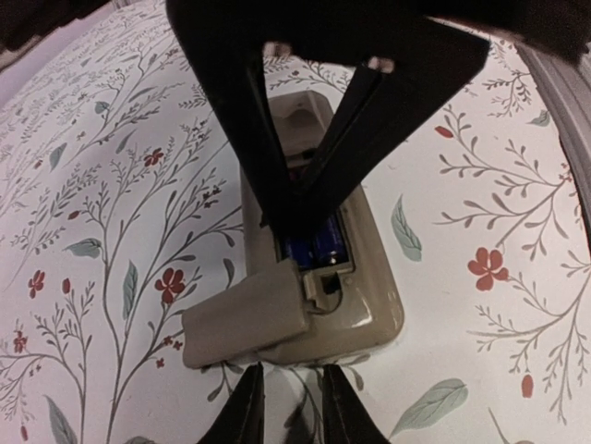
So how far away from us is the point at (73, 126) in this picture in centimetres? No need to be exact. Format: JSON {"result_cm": 23}
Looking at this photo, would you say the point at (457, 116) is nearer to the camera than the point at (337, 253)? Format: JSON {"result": false}
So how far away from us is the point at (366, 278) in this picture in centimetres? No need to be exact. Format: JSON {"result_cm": 9}
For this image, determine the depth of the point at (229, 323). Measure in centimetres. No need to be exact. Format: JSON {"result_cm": 9}
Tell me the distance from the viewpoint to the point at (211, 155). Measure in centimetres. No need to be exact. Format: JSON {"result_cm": 17}
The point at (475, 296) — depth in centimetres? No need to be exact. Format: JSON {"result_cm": 10}
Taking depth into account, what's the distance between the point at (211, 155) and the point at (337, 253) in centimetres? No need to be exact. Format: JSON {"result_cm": 10}
